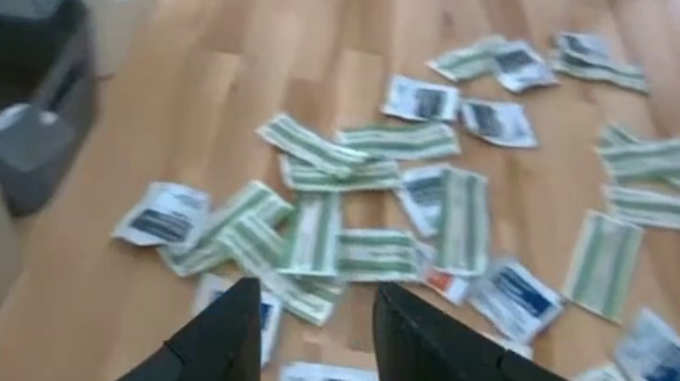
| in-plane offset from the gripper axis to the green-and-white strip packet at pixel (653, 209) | Right: 26 cm; down: 7 cm. |
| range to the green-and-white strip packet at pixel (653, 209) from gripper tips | 38 cm. |
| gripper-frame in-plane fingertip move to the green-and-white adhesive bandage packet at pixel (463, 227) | Right: 12 cm; down: 7 cm. |
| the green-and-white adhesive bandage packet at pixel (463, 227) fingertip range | 27 cm. |
